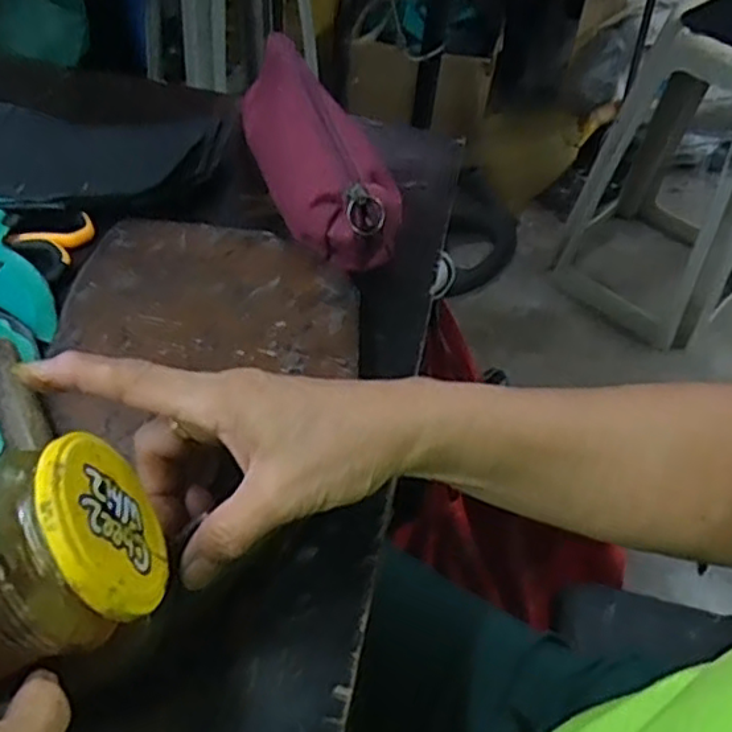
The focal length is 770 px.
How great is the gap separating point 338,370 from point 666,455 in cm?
18.0

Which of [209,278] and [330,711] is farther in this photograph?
[209,278]

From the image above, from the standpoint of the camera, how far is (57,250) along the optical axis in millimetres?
500

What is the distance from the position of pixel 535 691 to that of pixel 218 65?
65.01 inches

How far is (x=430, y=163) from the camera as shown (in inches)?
23.88

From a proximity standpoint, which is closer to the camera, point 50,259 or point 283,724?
point 283,724

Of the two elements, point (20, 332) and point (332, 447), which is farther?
point (20, 332)

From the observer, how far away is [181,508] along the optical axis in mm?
354

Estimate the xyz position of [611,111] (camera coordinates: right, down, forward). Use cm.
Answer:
(56.0, -58.1, 175.5)

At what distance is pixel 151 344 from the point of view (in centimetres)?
43.7

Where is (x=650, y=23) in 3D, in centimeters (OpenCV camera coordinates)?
(64.4, -77.5, 173.8)

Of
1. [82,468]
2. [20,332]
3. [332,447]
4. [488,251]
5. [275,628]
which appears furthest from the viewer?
[488,251]

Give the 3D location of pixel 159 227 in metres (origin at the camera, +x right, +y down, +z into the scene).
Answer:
(-0.136, -0.091, 0.504)

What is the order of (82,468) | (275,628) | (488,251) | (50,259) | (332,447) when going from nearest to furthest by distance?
(82,468) < (332,447) < (275,628) < (50,259) < (488,251)

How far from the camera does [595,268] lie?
5.433 ft

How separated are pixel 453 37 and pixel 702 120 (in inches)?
23.32

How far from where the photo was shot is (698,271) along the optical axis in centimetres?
139.5

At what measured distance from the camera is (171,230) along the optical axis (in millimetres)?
504

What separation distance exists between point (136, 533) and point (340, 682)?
0.12m

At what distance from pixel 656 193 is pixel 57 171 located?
165.8 cm

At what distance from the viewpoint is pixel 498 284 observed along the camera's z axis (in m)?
1.62

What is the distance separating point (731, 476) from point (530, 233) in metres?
1.49

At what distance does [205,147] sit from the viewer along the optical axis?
0.56m
